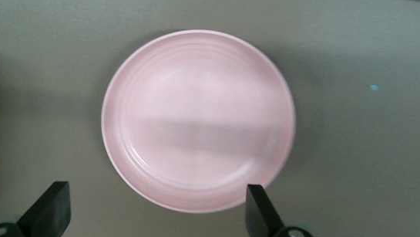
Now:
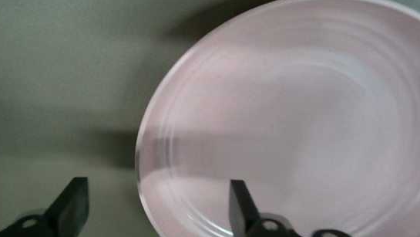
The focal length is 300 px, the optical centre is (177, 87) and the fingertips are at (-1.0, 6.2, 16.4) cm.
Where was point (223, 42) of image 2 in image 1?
[148, 56]
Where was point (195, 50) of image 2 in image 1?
[129, 61]
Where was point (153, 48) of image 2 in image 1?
[114, 58]
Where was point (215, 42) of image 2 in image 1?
[143, 56]
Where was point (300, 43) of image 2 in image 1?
[193, 57]
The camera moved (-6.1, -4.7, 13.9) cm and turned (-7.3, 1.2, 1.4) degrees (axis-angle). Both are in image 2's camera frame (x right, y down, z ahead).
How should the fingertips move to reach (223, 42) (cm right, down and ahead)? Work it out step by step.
In image 1: (148, 56)
Lens distortion: small
Corrected for the turn = (148, 56) rotated by (7.3, -1.2, -1.4) degrees = (140, 17)
Parallax in x = 140 - 223 = -83 px
Pixels from centre = 140 - 177 = -37 px
Depth = (focal length * move right - pixels from centre * move ahead) / parallax = (300 * (-6.1) - (-37) * 13.9) / (-83) = (-1830 - (-514.3)) / (-83) = -1315.7 / (-83) = 15.9 cm
Right of the camera = (x - centre x) * depth / focal length = (223 - 177) * 15.9 / 300 = 2.4 cm
Down from the camera = (y - centre y) * depth / focal length = (42 - 87) * 15.9 / 300 = -2.4 cm
From the fingertips = (right, down, depth) - fingertips = (2.4, -2.4, 15.9) - (-1.0, 6.2, 16.4) = (3.4, -8.6, -0.5) cm
If I closed now, would that point be between the fingertips? no
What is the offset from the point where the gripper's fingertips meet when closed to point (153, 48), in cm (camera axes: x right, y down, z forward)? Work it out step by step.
In image 1: (114, 58)
Lens distortion: small
Corrected for the turn = (114, 58) rotated by (7.3, -1.2, -1.4) degrees = (105, 20)
Parallax in x = 105 - 153 = -48 px
Pixels from centre = 105 - 177 = -72 px
Depth = (focal length * move right - pixels from centre * move ahead) / parallax = (300 * (-6.1) - (-72) * 13.9) / (-48) = (-1830 - (-1000.8)) / (-48) = -829.2 / (-48) = 17.3 cm
Right of the camera = (x - centre x) * depth / focal length = (153 - 177) * 17.3 / 300 = -1.4 cm
Down from the camera = (y - centre y) * depth / focal length = (48 - 87) * 17.3 / 300 = -2.2 cm
From the fingertips = (right, down, depth) - fingertips = (-1.4, -2.2, 17.3) - (-1.0, 6.2, 16.4) = (-0.4, -8.4, 0.9) cm
If I closed now, would that point be between the fingertips? no
